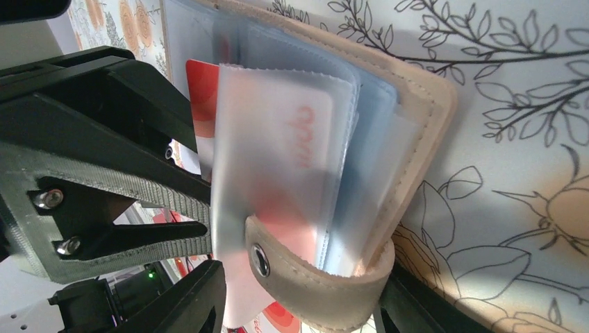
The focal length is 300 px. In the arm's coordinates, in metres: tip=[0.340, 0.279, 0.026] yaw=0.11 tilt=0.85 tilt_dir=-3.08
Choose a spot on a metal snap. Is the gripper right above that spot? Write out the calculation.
Metal snap: pixel (258, 256)
Where the gripper would land: (320, 263)
Offset right in the picture ≈ -0.004 m
Offset up in the picture ≈ 0.012 m
Picture right, in the arm's axes = (cos(yaw), sin(yaw)) = (cos(0.11), sin(0.11)) = (0.994, 0.110)
Picture up, in the arm's axes = (-sin(yaw), cos(yaw)) = (-0.110, 0.994)
Move = offset right × picture right + offset up × picture up = -0.004 × (0.994, 0.110) + 0.012 × (-0.110, 0.994) = (-0.005, 0.011) m
Goal = tip + move = (0.340, 0.279) + (-0.005, 0.011) = (0.335, 0.290) m
Length of the move = √((-0.005)² + 0.011²) = 0.012 m
Lined up (within 0.02 m)? 0.012 < 0.02, so yes
